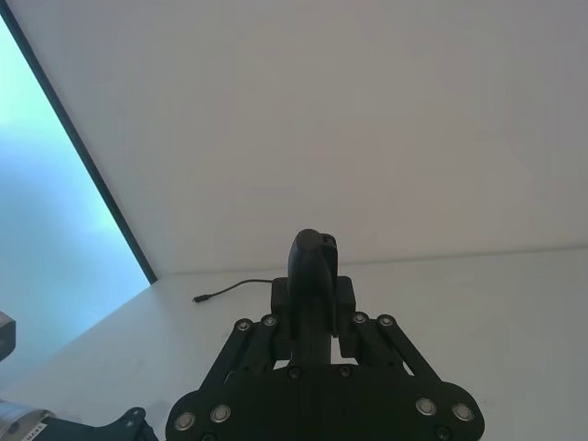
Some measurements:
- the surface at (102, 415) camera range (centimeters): 50.8
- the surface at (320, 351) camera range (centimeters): 15.2
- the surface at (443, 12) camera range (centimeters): 39.5
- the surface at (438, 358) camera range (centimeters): 38.0
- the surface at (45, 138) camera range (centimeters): 76.4
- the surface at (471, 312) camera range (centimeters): 42.3
